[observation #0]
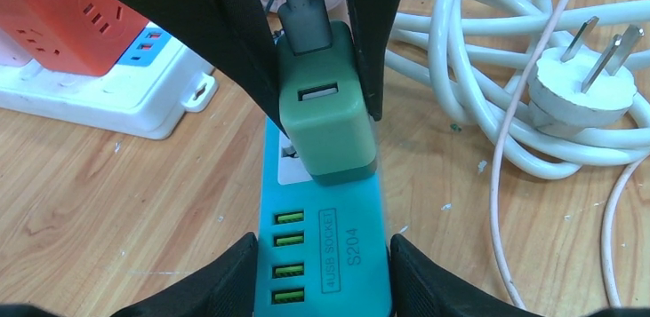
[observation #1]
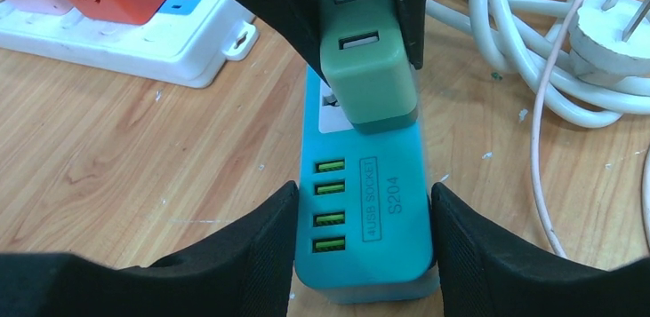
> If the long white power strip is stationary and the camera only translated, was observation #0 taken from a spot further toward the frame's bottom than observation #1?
no
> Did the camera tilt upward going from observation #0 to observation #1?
no
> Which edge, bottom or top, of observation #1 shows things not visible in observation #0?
bottom
